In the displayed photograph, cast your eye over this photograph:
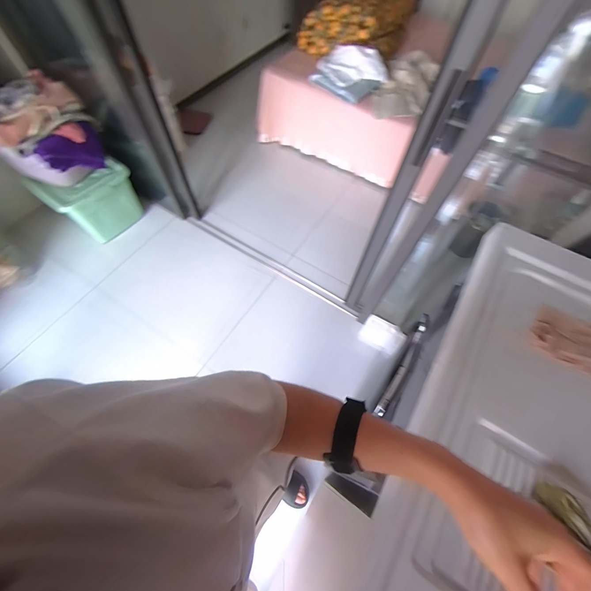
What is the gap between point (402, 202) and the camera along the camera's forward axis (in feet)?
2.874

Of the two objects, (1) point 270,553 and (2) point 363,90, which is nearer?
(1) point 270,553

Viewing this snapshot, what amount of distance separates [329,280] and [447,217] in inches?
28.47

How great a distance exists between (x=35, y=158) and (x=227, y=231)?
922mm

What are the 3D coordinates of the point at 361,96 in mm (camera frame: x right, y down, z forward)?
(390, -1184, 1681)

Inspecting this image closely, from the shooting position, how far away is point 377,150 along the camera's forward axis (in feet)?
5.885

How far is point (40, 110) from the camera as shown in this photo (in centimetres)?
117.8

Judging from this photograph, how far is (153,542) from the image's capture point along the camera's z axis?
143 mm

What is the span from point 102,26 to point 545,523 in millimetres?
1551

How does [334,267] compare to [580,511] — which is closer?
[580,511]

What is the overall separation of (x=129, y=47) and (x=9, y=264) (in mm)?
1366

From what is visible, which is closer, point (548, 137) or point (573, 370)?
point (573, 370)

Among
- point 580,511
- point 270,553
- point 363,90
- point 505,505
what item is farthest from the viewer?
point 363,90

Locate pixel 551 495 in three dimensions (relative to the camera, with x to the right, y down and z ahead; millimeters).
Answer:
(362, 282, 399)

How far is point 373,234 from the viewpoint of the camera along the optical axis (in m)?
1.042

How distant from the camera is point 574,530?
0.375 m

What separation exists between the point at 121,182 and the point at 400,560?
6.048ft

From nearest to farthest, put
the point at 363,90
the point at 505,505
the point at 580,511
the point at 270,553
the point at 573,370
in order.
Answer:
the point at 505,505
the point at 580,511
the point at 573,370
the point at 270,553
the point at 363,90

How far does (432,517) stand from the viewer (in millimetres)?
407

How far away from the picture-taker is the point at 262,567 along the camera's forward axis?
96.6cm

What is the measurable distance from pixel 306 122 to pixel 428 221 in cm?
160.0

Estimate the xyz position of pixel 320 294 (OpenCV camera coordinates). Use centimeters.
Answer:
(15.3, -0.4, 170.1)

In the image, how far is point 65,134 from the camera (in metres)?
1.262
